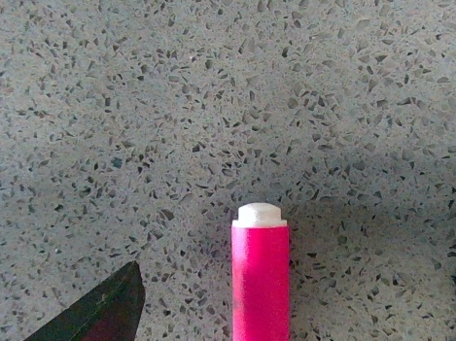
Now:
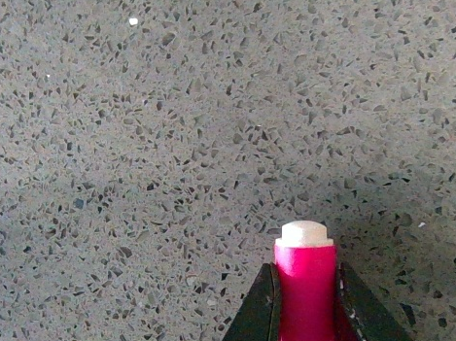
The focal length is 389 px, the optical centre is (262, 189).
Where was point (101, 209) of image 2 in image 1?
[142, 169]
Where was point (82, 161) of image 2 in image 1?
[121, 118]
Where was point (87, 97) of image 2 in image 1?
[128, 50]
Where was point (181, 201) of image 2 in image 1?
[229, 165]
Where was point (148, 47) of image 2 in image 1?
[197, 0]
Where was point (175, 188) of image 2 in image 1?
[223, 151]
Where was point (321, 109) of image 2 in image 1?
[382, 77]
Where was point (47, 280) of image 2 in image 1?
[80, 240]
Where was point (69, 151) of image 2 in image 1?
[107, 106]
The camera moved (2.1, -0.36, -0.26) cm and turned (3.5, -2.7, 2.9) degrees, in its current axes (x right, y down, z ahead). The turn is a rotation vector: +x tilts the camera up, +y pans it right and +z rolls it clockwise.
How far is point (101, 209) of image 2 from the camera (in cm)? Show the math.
Match in image 1: (142, 169)
Lens distortion: small
Without the rotation = (142, 169) rotated by (-3.5, 2.7, -2.9) degrees = (162, 198)
Shift in x = 162 - 101 = 61 px
Pixels from centre = 162 - 262 = -100 px
Depth = (focal length · move right - pixels from centre · move ahead) / shift = (389 · 2.1 - (-100) · (-0.26)) / 61 = (816.9 - 26) / 61 = 790.9 / 61 = 13.0 cm
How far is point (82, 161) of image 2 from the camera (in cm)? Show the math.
Match in image 1: (121, 118)
Lens distortion: small
Without the rotation = (121, 118) rotated by (-3.5, 2.7, -2.9) degrees = (140, 150)
Shift in x = 140 - 82 = 58 px
Pixels from centre = 140 - 262 = -122 px
Depth = (focal length · move right - pixels from centre · move ahead) / shift = (389 · 2.1 - (-122) · (-0.26)) / 58 = (816.9 - 31.72) / 58 = 785.18 / 58 = 13.5 cm
